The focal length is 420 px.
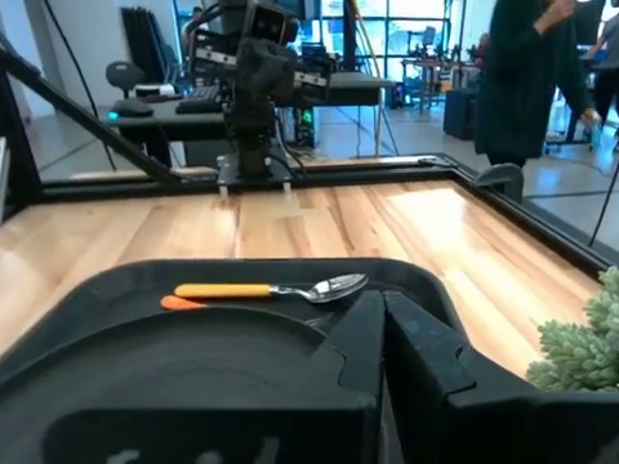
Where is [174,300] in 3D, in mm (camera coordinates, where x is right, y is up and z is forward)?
(-130, -67, 418)

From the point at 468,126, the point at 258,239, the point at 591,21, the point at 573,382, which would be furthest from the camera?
the point at 468,126

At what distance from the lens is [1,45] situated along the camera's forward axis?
0.642m

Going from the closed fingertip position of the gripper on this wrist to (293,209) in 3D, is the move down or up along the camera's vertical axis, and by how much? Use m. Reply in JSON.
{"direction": "up", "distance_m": 0.054}

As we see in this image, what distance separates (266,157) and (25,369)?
19.77 inches

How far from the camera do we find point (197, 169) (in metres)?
0.848

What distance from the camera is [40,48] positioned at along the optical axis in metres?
4.745

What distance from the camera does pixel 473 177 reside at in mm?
710

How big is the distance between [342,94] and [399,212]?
1.962ft

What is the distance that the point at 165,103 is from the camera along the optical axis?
1343 mm

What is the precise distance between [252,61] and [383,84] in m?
0.708

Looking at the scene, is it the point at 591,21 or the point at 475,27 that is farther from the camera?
the point at 475,27

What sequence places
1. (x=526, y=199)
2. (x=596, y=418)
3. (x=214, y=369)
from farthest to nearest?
(x=526, y=199) > (x=214, y=369) > (x=596, y=418)

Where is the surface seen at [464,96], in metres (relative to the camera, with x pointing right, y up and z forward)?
(1.824, 1.597, 4.767)

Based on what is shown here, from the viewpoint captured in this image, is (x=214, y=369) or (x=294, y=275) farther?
(x=294, y=275)

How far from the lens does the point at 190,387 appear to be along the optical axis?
31.0 cm

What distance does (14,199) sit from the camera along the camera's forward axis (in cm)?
69.9

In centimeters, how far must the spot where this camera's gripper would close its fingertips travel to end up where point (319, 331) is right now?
22.3

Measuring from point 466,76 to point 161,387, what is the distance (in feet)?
17.984

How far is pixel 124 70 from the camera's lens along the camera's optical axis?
3638 mm

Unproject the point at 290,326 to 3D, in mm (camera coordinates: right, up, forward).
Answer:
(-14, -76, 340)

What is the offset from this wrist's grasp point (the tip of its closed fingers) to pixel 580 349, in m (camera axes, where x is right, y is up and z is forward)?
(0.107, -0.036, 0.077)

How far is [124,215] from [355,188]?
37.1cm

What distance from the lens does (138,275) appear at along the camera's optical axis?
0.457 meters

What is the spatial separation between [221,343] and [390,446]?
0.516 feet

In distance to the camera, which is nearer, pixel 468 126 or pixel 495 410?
pixel 495 410

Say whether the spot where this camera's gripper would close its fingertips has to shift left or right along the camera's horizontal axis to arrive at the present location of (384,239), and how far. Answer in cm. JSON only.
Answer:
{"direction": "right", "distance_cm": 8.0}
